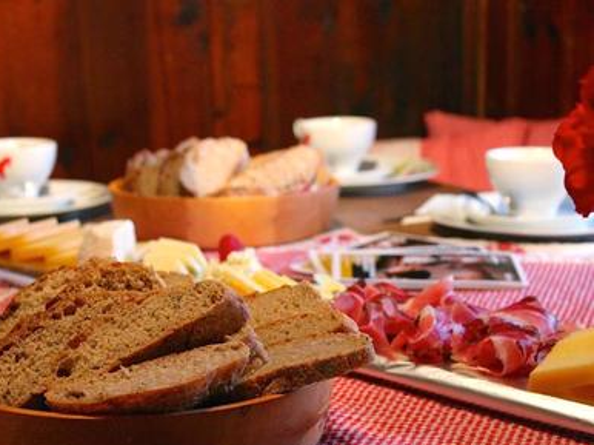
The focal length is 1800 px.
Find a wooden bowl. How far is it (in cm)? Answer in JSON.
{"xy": [228, 216], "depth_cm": 158.6}
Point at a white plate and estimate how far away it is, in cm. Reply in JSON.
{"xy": [5, 208], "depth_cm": 173.3}
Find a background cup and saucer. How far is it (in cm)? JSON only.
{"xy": [8, 173], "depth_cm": 175.6}
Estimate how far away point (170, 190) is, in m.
1.62
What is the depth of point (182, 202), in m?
1.59
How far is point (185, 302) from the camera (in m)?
1.07
